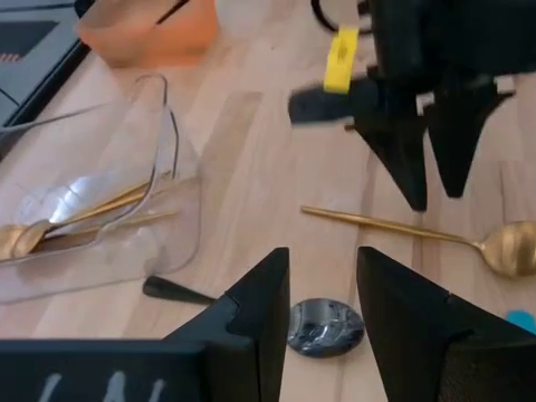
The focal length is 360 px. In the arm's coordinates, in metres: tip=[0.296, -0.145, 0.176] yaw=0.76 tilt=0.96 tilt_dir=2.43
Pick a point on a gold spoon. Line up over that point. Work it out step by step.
Gold spoon: at (522, 250)
Where the gripper would land: (337, 375)
Gap right in the picture: about 0.141 m
Gap up in the picture: about 0.076 m
Picture right, in the arm's axes = (cos(yaw), sin(yaw)) = (cos(0.76), sin(0.76)) = (0.725, 0.689)
Picture up, in the arm's axes = (-sin(yaw), cos(yaw)) = (-0.689, 0.725)
Move = gap right * picture right + gap up * picture up = 0.141 * (0.725, 0.689) + 0.076 * (-0.689, 0.725) = (0.050, 0.152) m
Goal = tip + move = (0.296, -0.145) + (0.050, 0.152) = (0.346, 0.007) m
Distance to move = sqrt(0.050^2 + 0.152^2) = 0.160 m
Already lined up (within 0.02 m)? 0.160 >= 0.02, so no
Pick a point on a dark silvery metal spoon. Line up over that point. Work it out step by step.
Dark silvery metal spoon: at (325, 333)
Where the gripper would land: (337, 375)
Gap right in the picture: about -0.006 m
Gap up in the picture: about 0.025 m
Picture right, in the arm's axes = (cos(yaw), sin(yaw)) = (cos(0.76), sin(0.76)) = (0.725, 0.689)
Picture up, in the arm's axes = (-sin(yaw), cos(yaw)) = (-0.689, 0.725)
Move = gap right * picture right + gap up * picture up = -0.006 * (0.725, 0.689) + 0.025 * (-0.689, 0.725) = (-0.022, 0.014) m
Goal = tip + move = (0.296, -0.145) + (-0.022, 0.014) = (0.274, -0.131) m
Distance to move = sqrt((-0.022)^2 + 0.014^2) = 0.026 m
Already lined up (within 0.02 m)? 0.026 >= 0.02, so no
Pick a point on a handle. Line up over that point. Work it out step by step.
Handle: at (365, 221)
Where the gripper would land: (337, 375)
Gap right in the picture: about 0.034 m
Gap up in the picture: about 0.125 m
Picture right, in the arm's axes = (cos(yaw), sin(yaw)) = (cos(0.76), sin(0.76)) = (0.725, 0.689)
Picture up, in the arm's axes = (-sin(yaw), cos(yaw)) = (-0.689, 0.725)
Move = gap right * picture right + gap up * picture up = 0.034 * (0.725, 0.689) + 0.125 * (-0.689, 0.725) = (-0.061, 0.114) m
Goal = tip + move = (0.296, -0.145) + (-0.061, 0.114) = (0.235, -0.031) m
Distance to move = sqrt((-0.061)^2 + 0.114^2) = 0.129 m
Already lined up (within 0.02 m)? 0.129 >= 0.02, so no
